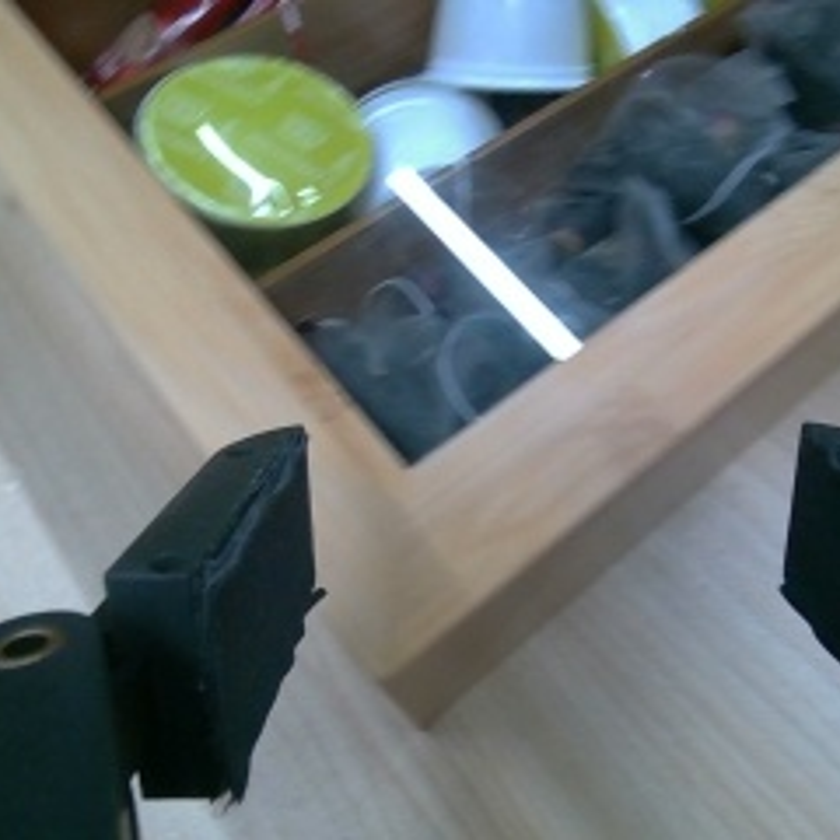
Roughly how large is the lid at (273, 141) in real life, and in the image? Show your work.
Real size: about 5.2 cm
Edge pixels: (138, 141), (369, 141)
Size in pixels = 369 - 138 = 231 px
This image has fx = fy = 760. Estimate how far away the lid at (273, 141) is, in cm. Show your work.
Depth = focal length * real size / size in pixels = 760 * 5.2 / 231 = 17.1 cm
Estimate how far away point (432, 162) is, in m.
0.187
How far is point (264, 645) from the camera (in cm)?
7.8
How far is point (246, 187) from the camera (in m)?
0.170
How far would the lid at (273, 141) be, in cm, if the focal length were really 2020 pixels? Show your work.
Depth = focal length * real size / size in pixels = 2020 * 5.2 / 231 = 45.5 cm
